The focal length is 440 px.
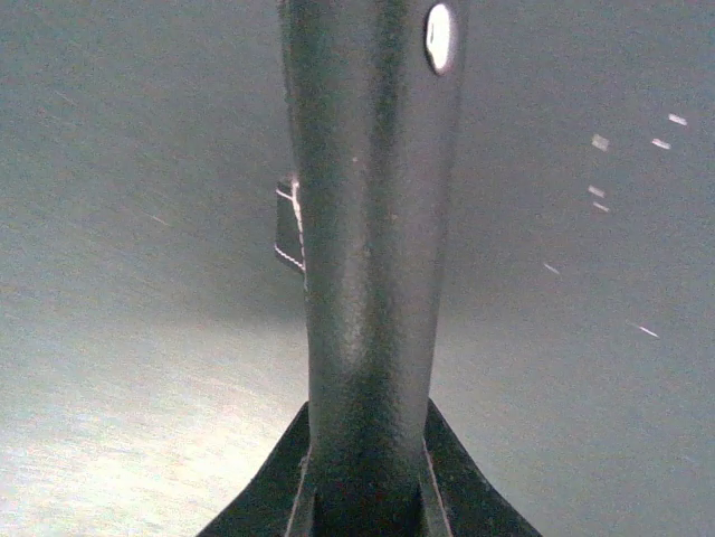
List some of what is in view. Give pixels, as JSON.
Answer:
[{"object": "card holder", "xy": [289, 227]}]

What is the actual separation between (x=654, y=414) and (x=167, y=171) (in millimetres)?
232

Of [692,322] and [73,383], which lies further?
[692,322]

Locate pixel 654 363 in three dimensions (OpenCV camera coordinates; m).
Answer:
(0.136, 0.042, 0.196)

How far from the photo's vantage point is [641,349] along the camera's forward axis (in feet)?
0.64

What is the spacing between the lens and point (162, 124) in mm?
158

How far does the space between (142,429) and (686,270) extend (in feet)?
0.79

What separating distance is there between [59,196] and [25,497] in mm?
107

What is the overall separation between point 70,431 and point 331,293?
0.15 metres

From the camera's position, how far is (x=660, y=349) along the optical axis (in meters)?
0.20

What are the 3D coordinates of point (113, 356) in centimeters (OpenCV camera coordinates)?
(-8.7, 3.1, 15.7)

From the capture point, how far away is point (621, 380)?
0.19 m

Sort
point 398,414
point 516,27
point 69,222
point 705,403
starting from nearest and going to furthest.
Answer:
point 398,414, point 69,222, point 516,27, point 705,403

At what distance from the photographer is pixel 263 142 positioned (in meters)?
0.16

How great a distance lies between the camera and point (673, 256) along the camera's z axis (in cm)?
19.6

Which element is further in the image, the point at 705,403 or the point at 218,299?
the point at 705,403

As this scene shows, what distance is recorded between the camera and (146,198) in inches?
6.20

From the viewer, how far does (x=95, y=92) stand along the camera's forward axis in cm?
15.3
